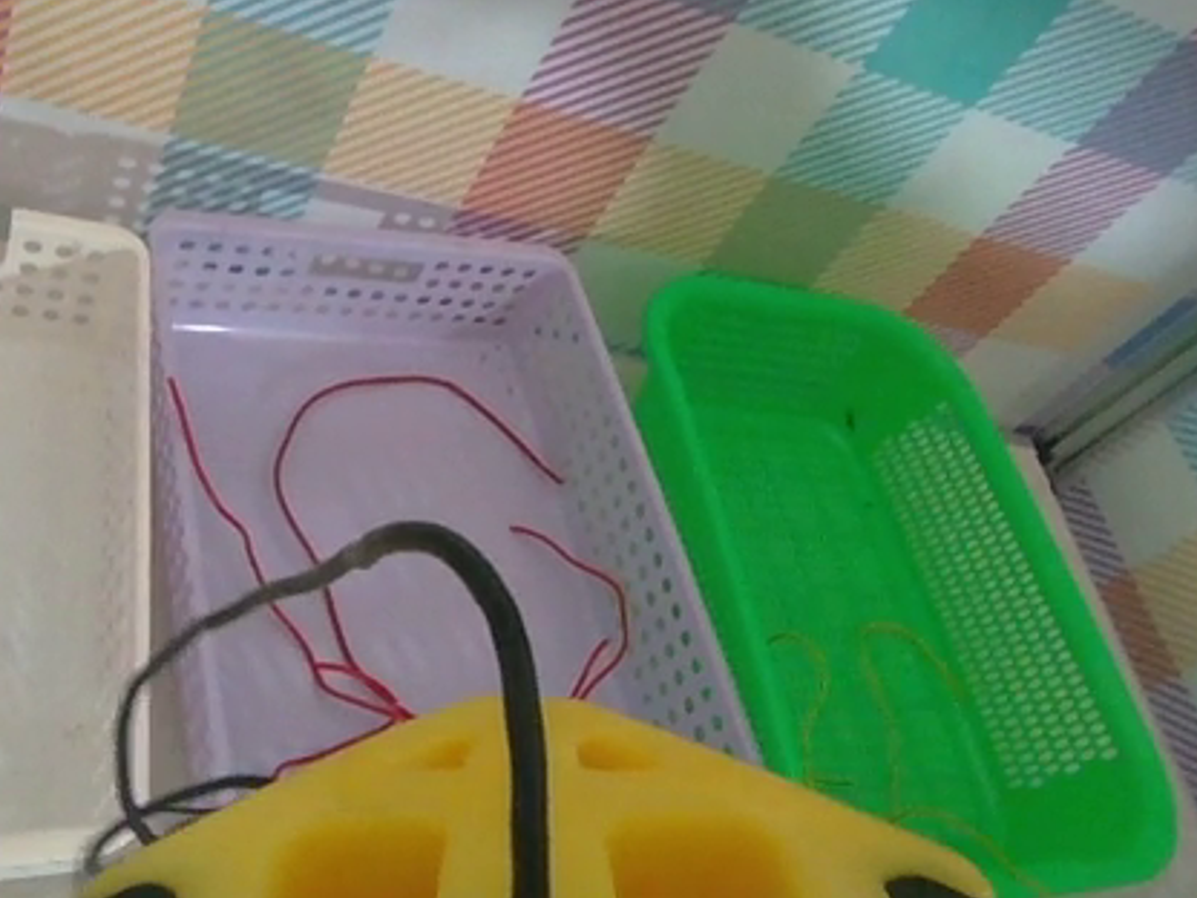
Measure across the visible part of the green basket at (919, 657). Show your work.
True span ≈ 37.0 cm
Edge pixels: (746, 283), (1026, 896)
Span in pixels = √((1026 − 746)² + (896 − 283)²) = 674 px
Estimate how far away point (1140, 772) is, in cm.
61.8
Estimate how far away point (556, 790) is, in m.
0.075
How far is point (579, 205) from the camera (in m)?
0.704
